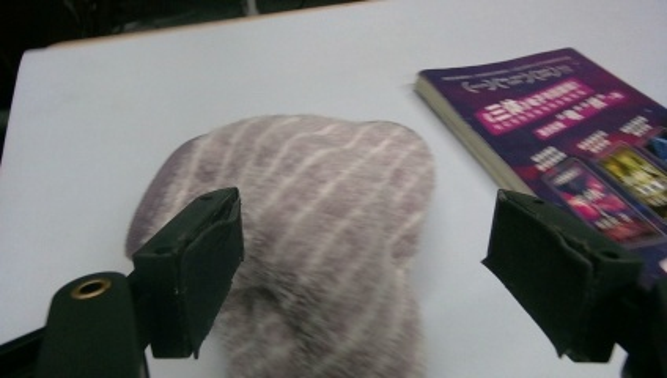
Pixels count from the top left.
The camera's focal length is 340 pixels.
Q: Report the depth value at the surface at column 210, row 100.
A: Its depth is about 272 millimetres.
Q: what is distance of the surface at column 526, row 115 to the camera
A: Approximately 268 millimetres.
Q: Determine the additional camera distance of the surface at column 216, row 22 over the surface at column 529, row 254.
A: Depth difference is 269 millimetres.
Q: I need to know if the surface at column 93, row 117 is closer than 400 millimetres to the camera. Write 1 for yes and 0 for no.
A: 1
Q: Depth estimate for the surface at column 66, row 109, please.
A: 256 millimetres or so.
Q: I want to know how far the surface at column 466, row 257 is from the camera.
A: Close to 197 millimetres.
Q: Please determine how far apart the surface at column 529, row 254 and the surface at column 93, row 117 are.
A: 292 millimetres
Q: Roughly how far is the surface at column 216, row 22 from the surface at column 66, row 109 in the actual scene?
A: Best guess: 167 millimetres.
